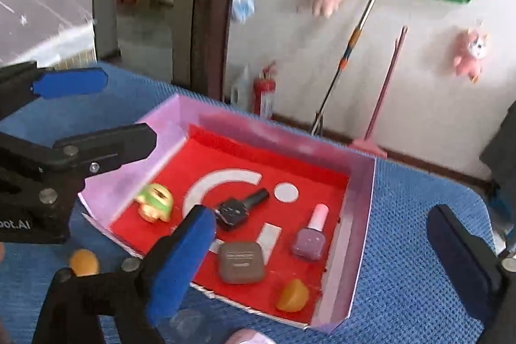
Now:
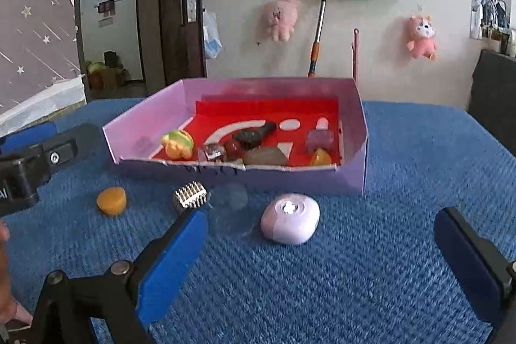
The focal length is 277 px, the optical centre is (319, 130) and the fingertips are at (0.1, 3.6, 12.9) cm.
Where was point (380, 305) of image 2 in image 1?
out of view
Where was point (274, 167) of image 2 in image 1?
[240, 306]
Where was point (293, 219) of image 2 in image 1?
out of view
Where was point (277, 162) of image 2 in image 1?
[251, 273]
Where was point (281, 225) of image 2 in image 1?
out of view
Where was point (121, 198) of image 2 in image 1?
[92, 263]
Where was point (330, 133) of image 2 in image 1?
[323, 243]
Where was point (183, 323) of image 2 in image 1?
out of view
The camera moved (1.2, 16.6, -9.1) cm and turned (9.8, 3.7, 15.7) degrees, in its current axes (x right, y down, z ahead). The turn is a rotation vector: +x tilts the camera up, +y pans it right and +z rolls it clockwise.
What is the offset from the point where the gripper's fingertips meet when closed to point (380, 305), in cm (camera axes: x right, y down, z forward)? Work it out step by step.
Match in image 1: out of view, so can't triangulate
Depth ≈ 16.0 cm
Right of the camera ≈ 4.2 cm
Down from the camera ≈ 12.1 cm
Offset = (right, down, depth) − fingertips = (4.2, 12.1, 16.0) − (0.1, 3.6, 12.9) = (4.1, 8.5, 3.1) cm
Would the fingertips close on that exact spot? no
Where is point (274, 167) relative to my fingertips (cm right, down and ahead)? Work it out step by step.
Match in image 1: (240, 306)
Lens distortion: too large to triangulate
Depth ≈ 25.8 cm
Right of the camera ≈ -4.3 cm
Down from the camera ≈ 3.6 cm
Offset = (right, down, depth) − fingertips = (-4.3, 3.6, 25.8) − (0.1, 3.6, 12.9) = (-4.4, 0.0, 12.9) cm
Would the fingertips close on that exact spot? no
